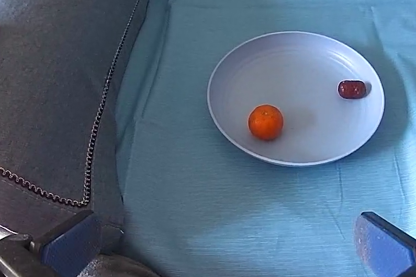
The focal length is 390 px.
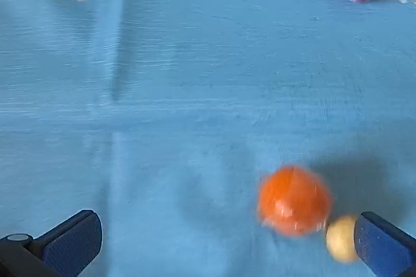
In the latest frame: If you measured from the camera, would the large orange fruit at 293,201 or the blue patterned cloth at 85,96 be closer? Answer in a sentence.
The large orange fruit is in front.
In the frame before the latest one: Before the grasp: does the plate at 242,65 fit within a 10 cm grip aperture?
No.
